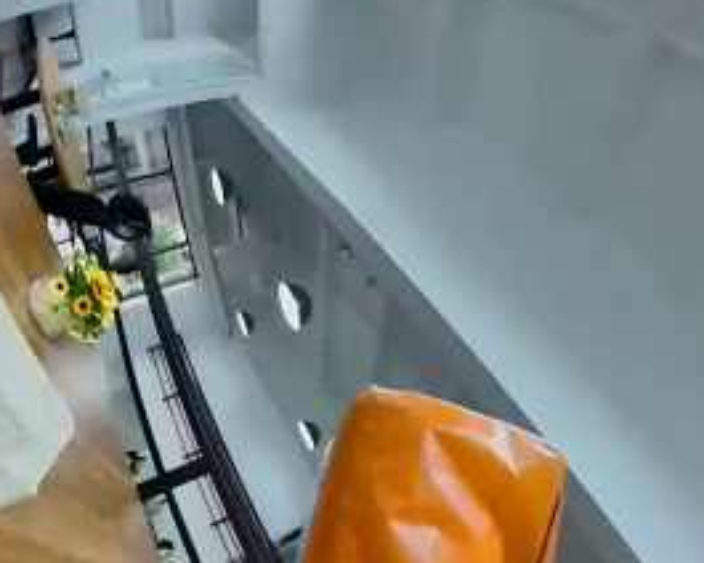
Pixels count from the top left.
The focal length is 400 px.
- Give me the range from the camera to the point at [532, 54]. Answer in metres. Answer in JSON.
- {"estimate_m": 2.81}
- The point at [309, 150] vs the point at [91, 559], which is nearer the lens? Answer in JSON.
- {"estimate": "point at [91, 559]"}
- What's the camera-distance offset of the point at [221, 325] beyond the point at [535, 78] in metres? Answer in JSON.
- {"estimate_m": 3.85}
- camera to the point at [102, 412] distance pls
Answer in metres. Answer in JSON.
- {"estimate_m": 0.92}
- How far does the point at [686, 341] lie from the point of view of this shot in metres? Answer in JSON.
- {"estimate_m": 2.06}
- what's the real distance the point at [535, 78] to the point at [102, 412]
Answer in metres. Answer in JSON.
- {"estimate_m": 3.33}
